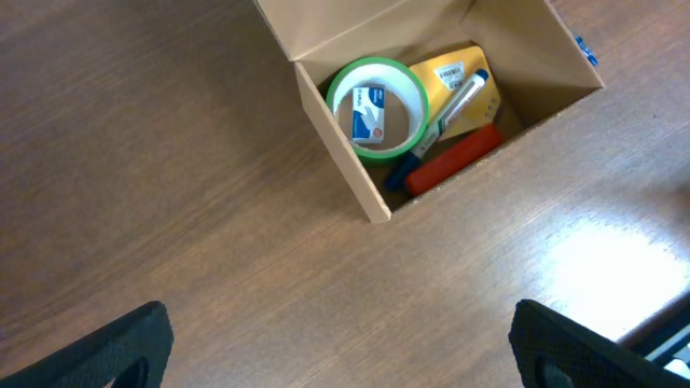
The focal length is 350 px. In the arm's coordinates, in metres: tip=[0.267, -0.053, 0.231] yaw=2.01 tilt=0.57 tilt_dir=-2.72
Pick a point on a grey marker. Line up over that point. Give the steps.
Grey marker: pixel (458, 99)
Going straight down, the gripper lands at: (340, 258)
Error right in the picture ≈ 0.108 m
Error up in the picture ≈ 0.150 m
Picture right, in the arm's axes = (cos(yaw), sin(yaw)) = (cos(2.01), sin(2.01)) = (-0.425, 0.905)
Picture up, in the arm's axes = (-sin(yaw), cos(yaw)) = (-0.905, -0.425)
Move = error right × picture right + error up × picture up = 0.108 × (-0.425, 0.905) + 0.150 × (-0.905, -0.425) = (-0.182, 0.034) m
Goal = tip + move = (0.267, -0.053) + (-0.182, 0.034) = (0.085, -0.019) m
Distance to move = √((-0.182)² + 0.034²) = 0.185 m
Lined up to begin with (within 0.02 m)? 0.185 ≥ 0.02, so no
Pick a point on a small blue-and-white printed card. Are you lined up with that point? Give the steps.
Small blue-and-white printed card: pixel (369, 116)
Going straight down, the gripper lands at: (340, 258)
Error right in the picture ≈ 0.024 m
Error up in the picture ≈ 0.133 m
Picture right, in the arm's axes = (cos(yaw), sin(yaw)) = (cos(2.01), sin(2.01)) = (-0.425, 0.905)
Picture up, in the arm's axes = (-sin(yaw), cos(yaw)) = (-0.905, -0.425)
Move = error right × picture right + error up × picture up = 0.024 × (-0.425, 0.905) + 0.133 × (-0.905, -0.425) = (-0.131, -0.035) m
Goal = tip + move = (0.267, -0.053) + (-0.131, -0.035) = (0.136, -0.088) m
Distance to move = √((-0.131)² + (-0.035)²) = 0.136 m
Lined up (within 0.02 m)? 0.136 ≥ 0.02, so no
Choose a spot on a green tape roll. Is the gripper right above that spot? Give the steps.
Green tape roll: pixel (377, 65)
Going straight down, the gripper lands at: (340, 258)
Error right in the picture ≈ 0.029 m
Error up in the picture ≈ 0.171 m
Picture right, in the arm's axes = (cos(yaw), sin(yaw)) = (cos(2.01), sin(2.01)) = (-0.425, 0.905)
Picture up, in the arm's axes = (-sin(yaw), cos(yaw)) = (-0.905, -0.425)
Move = error right × picture right + error up × picture up = 0.029 × (-0.425, 0.905) + 0.171 × (-0.905, -0.425) = (-0.167, -0.046) m
Goal = tip + move = (0.267, -0.053) + (-0.167, -0.046) = (0.100, -0.099) m
Distance to move = √((-0.167)² + (-0.046)²) = 0.173 m
Lined up (within 0.02 m)? 0.173 ≥ 0.02, so no
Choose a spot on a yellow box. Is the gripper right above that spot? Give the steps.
Yellow box: pixel (453, 73)
Going straight down, the gripper lands at: (340, 258)
Error right in the picture ≈ 0.107 m
Error up in the picture ≈ 0.180 m
Picture right, in the arm's axes = (cos(yaw), sin(yaw)) = (cos(2.01), sin(2.01)) = (-0.425, 0.905)
Picture up, in the arm's axes = (-sin(yaw), cos(yaw)) = (-0.905, -0.425)
Move = error right × picture right + error up × picture up = 0.107 × (-0.425, 0.905) + 0.180 × (-0.905, -0.425) = (-0.208, 0.020) m
Goal = tip + move = (0.267, -0.053) + (-0.208, 0.020) = (0.059, -0.033) m
Distance to move = √((-0.208)² + 0.020²) = 0.209 m
Lined up (within 0.02 m)? 0.209 ≥ 0.02, so no
